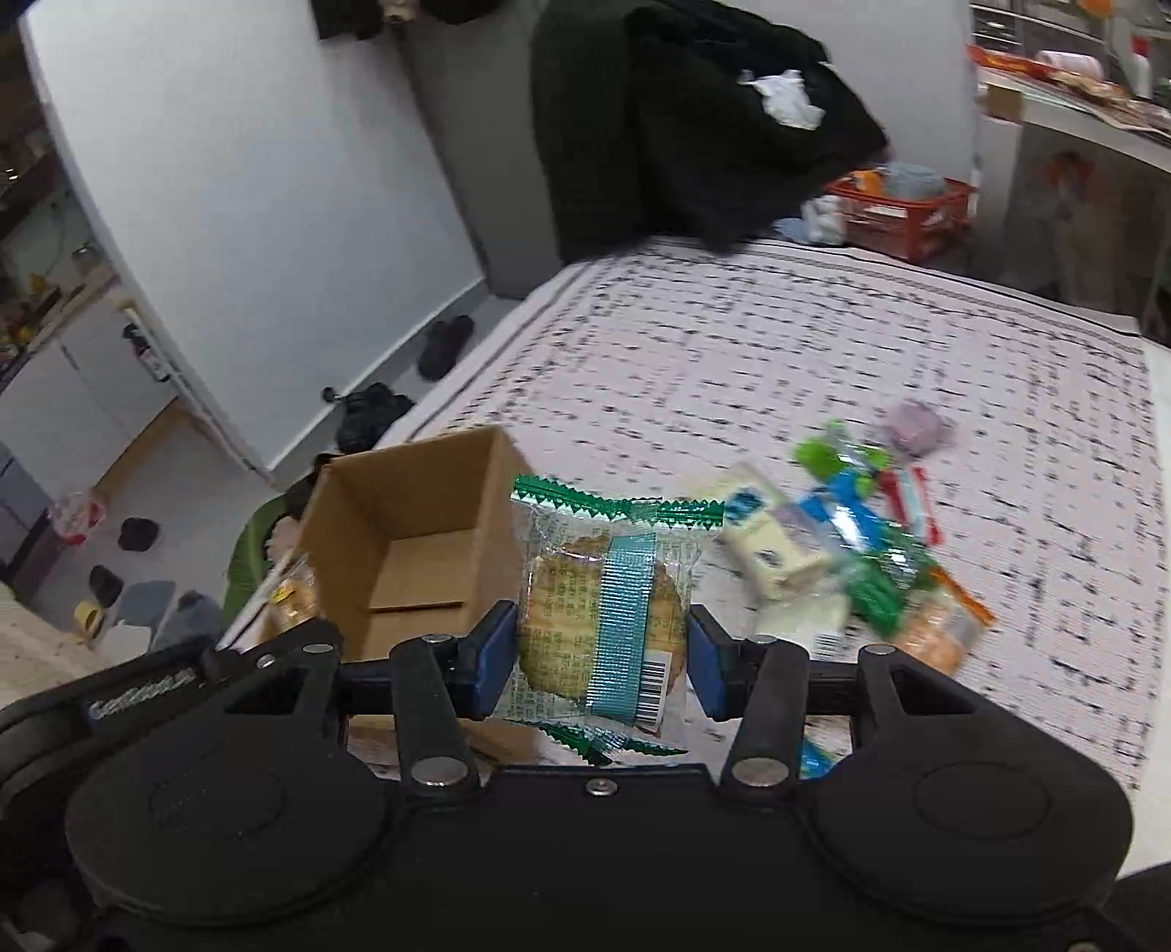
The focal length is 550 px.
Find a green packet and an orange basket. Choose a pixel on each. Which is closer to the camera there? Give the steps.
Green packet: pixel (607, 570), depth: about 13.3 cm
Orange basket: pixel (913, 233), depth: about 50.2 cm
Compare the depths: 13.3 < 50.2
Closer: green packet
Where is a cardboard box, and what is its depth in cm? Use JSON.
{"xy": [408, 543], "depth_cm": 43.2}
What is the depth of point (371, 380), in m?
1.459
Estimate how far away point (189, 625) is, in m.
1.048
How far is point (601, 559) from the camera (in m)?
0.135
